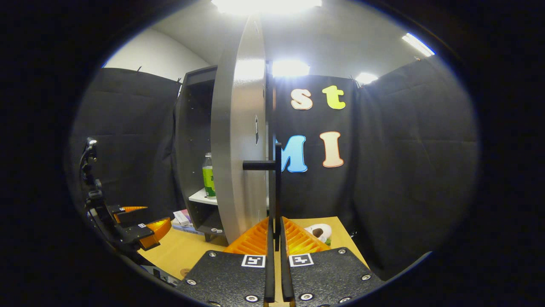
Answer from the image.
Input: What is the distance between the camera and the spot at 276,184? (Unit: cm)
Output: 11.0 cm
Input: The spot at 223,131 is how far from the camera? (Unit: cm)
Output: 8.4 cm
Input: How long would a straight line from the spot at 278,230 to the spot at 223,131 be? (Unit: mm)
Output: 107 mm
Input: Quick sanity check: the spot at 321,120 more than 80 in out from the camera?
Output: no
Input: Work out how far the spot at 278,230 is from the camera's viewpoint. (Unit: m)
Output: 0.110 m
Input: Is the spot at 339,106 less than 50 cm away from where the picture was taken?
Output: no
